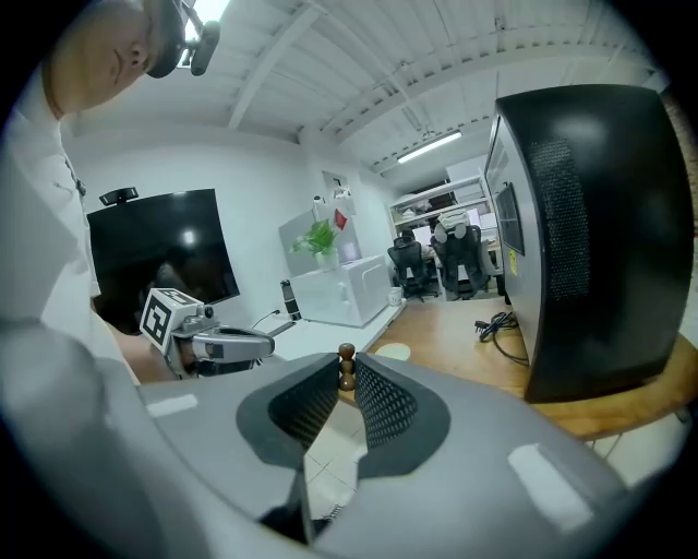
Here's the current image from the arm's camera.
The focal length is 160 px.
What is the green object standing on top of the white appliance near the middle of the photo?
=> It is a leafy plant in a pale pot.
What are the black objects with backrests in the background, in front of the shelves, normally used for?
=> They are office chairs, which are normally used for sitting at a desk.
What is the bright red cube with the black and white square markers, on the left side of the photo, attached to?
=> The cube with the markers is white rather than red, and it is attached to a grey gripper-like device.
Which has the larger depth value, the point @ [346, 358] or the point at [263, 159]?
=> the point at [263, 159]
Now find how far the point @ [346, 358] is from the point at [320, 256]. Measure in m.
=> about 0.58 metres
